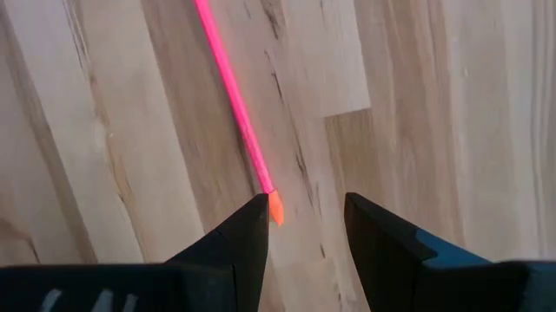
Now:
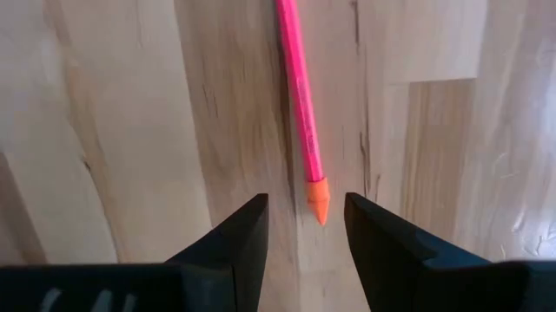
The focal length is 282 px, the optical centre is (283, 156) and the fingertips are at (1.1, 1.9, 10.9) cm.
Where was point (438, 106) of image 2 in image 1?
[348, 130]
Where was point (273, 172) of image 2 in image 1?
[240, 188]
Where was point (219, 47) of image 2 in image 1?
[194, 114]
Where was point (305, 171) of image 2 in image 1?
[261, 186]
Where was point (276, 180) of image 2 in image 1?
[243, 195]
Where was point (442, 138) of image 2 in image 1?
[357, 152]
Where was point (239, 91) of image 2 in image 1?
[210, 139]
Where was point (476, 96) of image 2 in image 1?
[374, 120]
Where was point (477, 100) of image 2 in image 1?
[375, 122]
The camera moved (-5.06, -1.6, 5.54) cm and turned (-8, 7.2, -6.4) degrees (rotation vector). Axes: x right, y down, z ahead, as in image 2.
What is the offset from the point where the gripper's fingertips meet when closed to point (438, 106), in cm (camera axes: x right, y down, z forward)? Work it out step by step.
Match in image 1: (348, 130)
Lens distortion: small
With the camera's turn undone = (348, 130) rotated by (8, -7.2, 6.4) degrees = (317, 96)
Parallax in x = 317 - 438 = -121 px
Pixels from centre = 317 - 283 = 34 px
Depth = (focal length * move right - pixels from centre * move ahead) / parallax = (282 * (-5.06) - 34 * 5.54) / (-121) = (-1426.92 - 188.36) / (-121) = -1615.28 / (-121) = 13.3 cm
Right of the camera = (x - centre x) * depth / focal length = (438 - 283) * 13.3 / 282 = 7.3 cm
Down from the camera = (y - centre y) * depth / focal length = (106 - 156) * 13.3 / 282 = -2.4 cm
Offset = (right, down, depth) - fingertips = (7.3, -2.4, 13.3) - (1.1, 1.9, 10.9) = (6.2, -4.3, 2.4) cm
Would the fingertips close on that exact spot? no
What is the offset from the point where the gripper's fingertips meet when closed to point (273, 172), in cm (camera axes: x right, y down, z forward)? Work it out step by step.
Match in image 1: (240, 188)
Lens distortion: small
With the camera's turn undone = (240, 188) rotated by (8, -7.2, 6.4) degrees = (202, 142)
Parallax in x = 202 - 273 = -71 px
Pixels from centre = 202 - 283 = -81 px
Depth = (focal length * move right - pixels from centre * move ahead) / parallax = (282 * (-5.06) - (-81) * 5.54) / (-71) = (-1426.92 - (-448.74)) / (-71) = -978.18 / (-71) = 13.8 cm
Right of the camera = (x - centre x) * depth / focal length = (273 - 283) * 13.8 / 282 = -0.5 cm
Down from the camera = (y - centre y) * depth / focal length = (172 - 156) * 13.8 / 282 = 0.8 cm
Offset = (right, down, depth) - fingertips = (-0.5, 0.8, 13.8) - (1.1, 1.9, 10.9) = (-1.6, -1.1, 2.9) cm
Would the fingertips close on that exact spot? no
